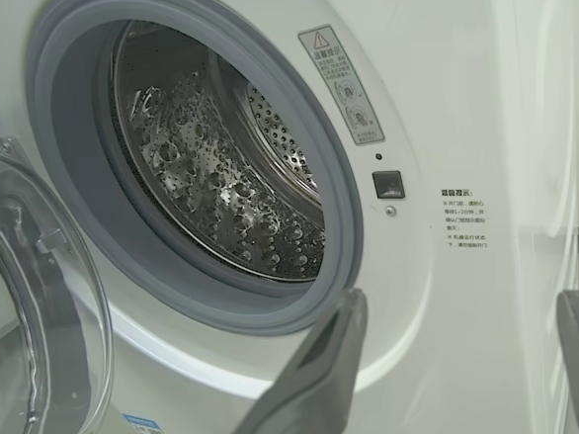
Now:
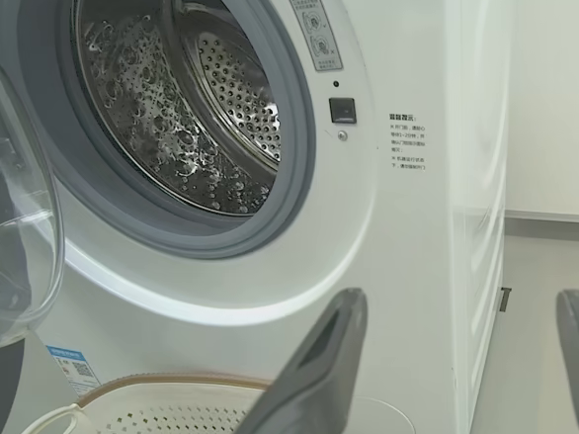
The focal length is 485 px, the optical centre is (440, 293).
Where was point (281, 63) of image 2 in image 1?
[315, 138]
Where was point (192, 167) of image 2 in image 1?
[250, 221]
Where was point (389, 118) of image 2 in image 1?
[442, 194]
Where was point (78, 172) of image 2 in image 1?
[130, 253]
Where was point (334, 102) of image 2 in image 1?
[378, 176]
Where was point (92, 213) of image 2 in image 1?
[147, 291]
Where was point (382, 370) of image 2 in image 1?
out of view
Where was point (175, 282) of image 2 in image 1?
[233, 356]
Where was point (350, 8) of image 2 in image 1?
[387, 76]
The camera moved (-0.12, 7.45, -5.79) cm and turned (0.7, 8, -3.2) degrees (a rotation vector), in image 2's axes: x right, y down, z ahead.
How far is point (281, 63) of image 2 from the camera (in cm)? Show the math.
Match in image 1: (315, 138)
Lens distortion: small
With the camera's turn undone = (315, 138) rotated by (-0.7, -8, 3.2) degrees = (250, 129)
Shift in y = 129 - 63 = 66 px
Pixels from centre = 129 - 293 = -164 px
Depth = (focal length × move down - pixels from centre × move ahead) / shift = (485 × 7.45 - (-164) × (-5.79)) / 66 = (3613.25 - 949.56) / 66 = 2663.69 / 66 = 40.4 cm
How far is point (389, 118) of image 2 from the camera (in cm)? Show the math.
Match in image 1: (442, 194)
Lens distortion: small
With the camera's turn undone = (442, 194) rotated by (-0.7, -8, 3.2) degrees = (379, 198)
Shift in y = 198 - 118 = 80 px
Pixels from centre = 198 - 293 = -95 px
Depth = (focal length × move down - pixels from centre × move ahead) / shift = (485 × 7.45 - (-95) × (-5.79)) / 80 = (3613.25 - 550.05) / 80 = 3063.2 / 80 = 38.3 cm
